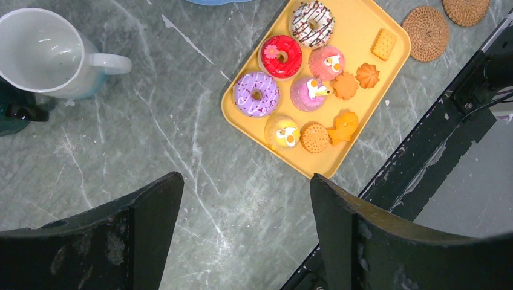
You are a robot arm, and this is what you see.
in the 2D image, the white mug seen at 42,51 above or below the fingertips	above
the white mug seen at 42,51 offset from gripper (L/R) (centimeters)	26.6 to the left
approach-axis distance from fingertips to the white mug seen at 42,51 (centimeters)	21.7
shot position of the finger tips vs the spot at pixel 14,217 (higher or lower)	higher
